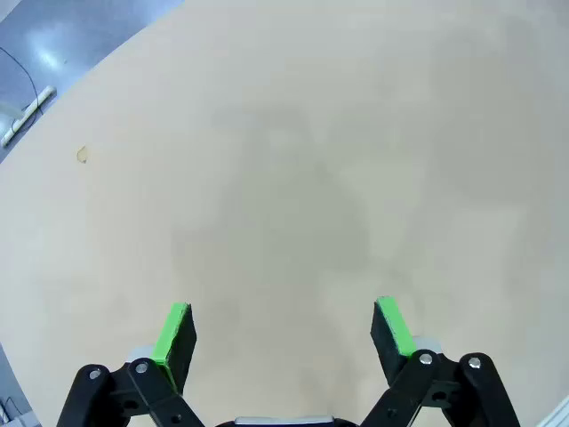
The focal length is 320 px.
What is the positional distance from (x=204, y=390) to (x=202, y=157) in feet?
0.667

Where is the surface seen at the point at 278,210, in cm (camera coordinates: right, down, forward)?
(-0.4, -0.7, 25.8)

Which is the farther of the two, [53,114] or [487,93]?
[53,114]

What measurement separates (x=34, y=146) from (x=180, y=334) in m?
0.349

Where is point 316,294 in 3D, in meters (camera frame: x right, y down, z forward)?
(0.025, 0.059, 0.247)

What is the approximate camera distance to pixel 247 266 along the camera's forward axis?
0.837ft

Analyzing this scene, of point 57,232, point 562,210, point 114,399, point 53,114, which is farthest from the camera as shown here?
point 53,114

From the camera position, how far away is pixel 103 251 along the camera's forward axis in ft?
0.890

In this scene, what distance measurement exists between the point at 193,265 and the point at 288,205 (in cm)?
9.3

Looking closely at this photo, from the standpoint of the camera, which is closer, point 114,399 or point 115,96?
point 114,399

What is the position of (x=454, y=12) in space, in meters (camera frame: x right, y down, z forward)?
(0.186, -0.226, 0.264)

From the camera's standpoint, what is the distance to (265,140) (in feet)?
0.874

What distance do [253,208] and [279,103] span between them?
9.5 cm

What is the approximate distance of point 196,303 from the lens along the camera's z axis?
0.840 feet

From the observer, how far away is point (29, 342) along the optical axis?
27.3 cm

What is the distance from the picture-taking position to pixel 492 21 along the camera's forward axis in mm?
259

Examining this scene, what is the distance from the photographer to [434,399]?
0.293 ft

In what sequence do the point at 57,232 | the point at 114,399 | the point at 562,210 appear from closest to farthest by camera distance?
the point at 114,399 < the point at 562,210 < the point at 57,232

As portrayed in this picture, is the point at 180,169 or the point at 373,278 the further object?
the point at 180,169

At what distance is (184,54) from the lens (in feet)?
0.945

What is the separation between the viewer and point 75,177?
28.5cm

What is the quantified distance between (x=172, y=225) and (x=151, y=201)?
31 mm

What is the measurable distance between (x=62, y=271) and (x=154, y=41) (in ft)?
0.867
